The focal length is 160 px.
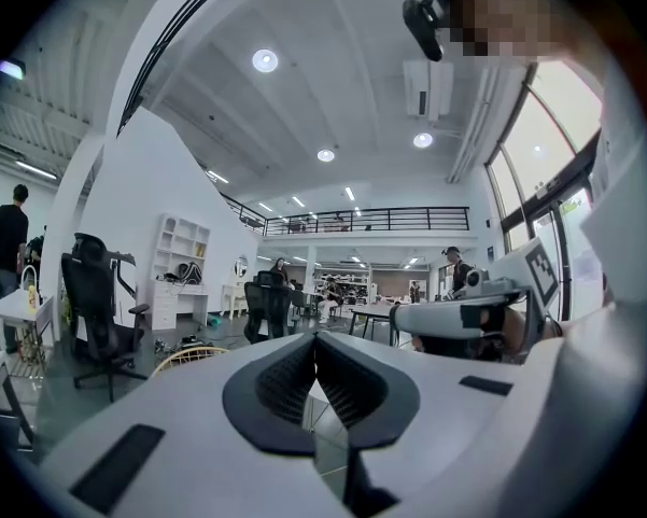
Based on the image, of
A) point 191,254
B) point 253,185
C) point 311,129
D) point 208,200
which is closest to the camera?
point 191,254

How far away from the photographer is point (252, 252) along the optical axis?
424.6 cm

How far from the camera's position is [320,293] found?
4.821 metres

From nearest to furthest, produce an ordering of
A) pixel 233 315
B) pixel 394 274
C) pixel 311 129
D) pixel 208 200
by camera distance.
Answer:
1. pixel 208 200
2. pixel 233 315
3. pixel 311 129
4. pixel 394 274

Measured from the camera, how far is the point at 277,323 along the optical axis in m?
1.541

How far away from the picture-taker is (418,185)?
17.008 ft

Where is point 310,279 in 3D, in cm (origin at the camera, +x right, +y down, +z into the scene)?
(-43.4, 69.2, 540.9)

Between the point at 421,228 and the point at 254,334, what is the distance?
5301mm

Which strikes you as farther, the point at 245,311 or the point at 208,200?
the point at 245,311

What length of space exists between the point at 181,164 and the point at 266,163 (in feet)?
14.762

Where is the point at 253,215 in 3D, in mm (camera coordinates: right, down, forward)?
(-2909, -1803, 6257)

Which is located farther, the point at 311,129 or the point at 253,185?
the point at 253,185

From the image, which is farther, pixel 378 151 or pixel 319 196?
pixel 319 196

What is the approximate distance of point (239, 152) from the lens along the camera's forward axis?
527.5cm

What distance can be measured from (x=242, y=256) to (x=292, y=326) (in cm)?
285.3

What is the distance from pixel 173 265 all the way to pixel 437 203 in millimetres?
7734

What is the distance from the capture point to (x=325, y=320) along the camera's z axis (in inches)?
166.39

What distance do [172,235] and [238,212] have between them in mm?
3647

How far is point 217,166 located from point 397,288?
10.646m

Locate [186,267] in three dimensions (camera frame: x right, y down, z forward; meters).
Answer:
(-2.319, 0.158, 2.231)

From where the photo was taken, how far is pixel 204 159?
5.261 meters

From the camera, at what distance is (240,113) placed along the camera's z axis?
3.675 meters

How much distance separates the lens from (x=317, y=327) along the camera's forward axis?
3527 millimetres
